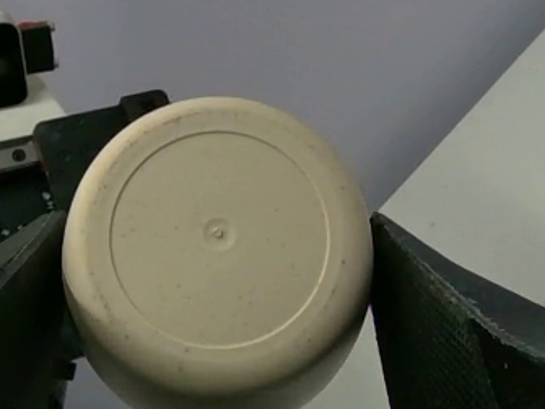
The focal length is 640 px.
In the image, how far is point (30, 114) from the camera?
27.8 cm

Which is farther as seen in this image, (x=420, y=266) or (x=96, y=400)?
(x=96, y=400)

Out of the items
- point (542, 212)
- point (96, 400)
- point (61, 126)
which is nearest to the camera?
point (61, 126)

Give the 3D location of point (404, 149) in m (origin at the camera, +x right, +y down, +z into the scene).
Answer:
(0.154, -0.066, 0.767)

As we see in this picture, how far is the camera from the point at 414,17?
27.67 inches

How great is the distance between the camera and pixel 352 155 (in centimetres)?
74.9

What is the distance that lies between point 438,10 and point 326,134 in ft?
0.61

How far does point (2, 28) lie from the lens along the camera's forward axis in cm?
26.3

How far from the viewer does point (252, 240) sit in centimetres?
12.2

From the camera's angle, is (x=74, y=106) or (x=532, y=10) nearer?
(x=74, y=106)

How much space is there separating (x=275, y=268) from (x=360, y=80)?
0.62 metres

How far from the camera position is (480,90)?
2.520ft

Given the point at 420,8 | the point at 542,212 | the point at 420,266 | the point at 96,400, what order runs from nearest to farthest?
the point at 420,266, the point at 542,212, the point at 420,8, the point at 96,400

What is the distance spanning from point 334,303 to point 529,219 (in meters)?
0.52

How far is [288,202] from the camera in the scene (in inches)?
4.94

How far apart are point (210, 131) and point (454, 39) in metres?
0.66

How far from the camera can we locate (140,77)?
0.63 m

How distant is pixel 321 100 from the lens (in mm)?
707

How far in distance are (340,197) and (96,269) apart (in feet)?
0.16

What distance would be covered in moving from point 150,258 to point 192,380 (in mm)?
23

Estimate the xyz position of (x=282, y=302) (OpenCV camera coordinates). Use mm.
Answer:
(2, 17, 119)

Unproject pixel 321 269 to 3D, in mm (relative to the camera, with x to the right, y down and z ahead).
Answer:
(9, 12, 122)

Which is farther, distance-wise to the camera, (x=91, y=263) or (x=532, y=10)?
(x=532, y=10)
